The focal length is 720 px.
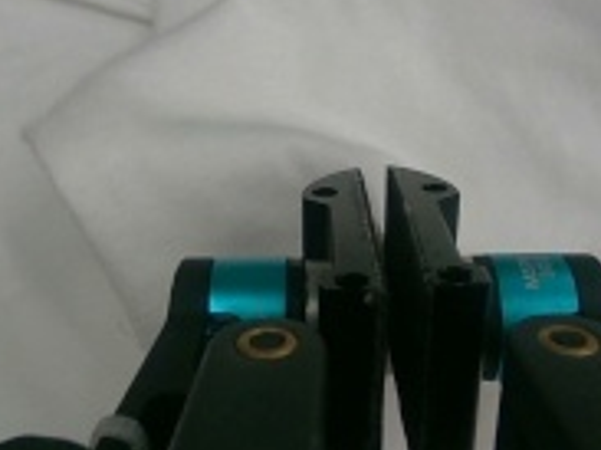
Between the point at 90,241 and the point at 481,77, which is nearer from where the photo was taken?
the point at 90,241

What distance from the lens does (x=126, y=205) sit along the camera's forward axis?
0.128 metres

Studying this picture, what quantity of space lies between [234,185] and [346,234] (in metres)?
0.037

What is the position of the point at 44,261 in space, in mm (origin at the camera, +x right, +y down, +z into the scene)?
(-48, 7, 134)

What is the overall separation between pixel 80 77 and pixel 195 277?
0.293ft

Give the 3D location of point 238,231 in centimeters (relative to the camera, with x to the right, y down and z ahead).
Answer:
(-1.1, 0.1, 12.5)

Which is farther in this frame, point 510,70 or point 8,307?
point 510,70

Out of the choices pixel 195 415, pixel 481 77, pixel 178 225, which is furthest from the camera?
pixel 481 77

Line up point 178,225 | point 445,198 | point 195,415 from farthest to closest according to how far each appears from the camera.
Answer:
point 178,225 > point 445,198 > point 195,415

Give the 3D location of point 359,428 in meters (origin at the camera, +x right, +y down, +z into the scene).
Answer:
(0.007, 0.024, 0.082)

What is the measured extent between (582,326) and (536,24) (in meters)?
0.107

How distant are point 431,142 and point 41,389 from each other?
8.8cm

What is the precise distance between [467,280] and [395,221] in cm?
2.2

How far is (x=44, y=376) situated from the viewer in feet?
0.399

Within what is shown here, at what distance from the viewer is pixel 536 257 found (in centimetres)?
8.7

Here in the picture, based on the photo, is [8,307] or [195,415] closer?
[195,415]

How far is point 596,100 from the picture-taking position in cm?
15.4

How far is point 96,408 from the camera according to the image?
0.390 ft

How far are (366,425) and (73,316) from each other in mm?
67

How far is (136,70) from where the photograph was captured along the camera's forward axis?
145 mm

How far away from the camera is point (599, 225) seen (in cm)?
14.4

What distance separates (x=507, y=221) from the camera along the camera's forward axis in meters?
0.142

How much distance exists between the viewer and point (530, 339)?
0.072m
